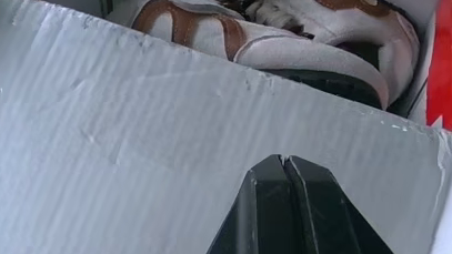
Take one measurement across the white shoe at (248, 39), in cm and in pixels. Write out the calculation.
Physical size ≈ 12.6 cm
Edge pixels: (128, 0), (387, 86)
Size in pixels = √((387 - 128)² + (86 - 0)²) = 273 px
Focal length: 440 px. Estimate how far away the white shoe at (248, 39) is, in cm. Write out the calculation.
Depth = focal length × physical size / size in pixels = 440 × 12.6 / 273 = 20.3 cm
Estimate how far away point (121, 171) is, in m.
0.136
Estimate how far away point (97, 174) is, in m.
0.137
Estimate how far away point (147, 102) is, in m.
0.142
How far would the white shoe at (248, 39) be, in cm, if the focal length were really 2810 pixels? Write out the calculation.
Depth = focal length × physical size / size in pixels = 2810 × 12.6 / 273 = 129.7 cm
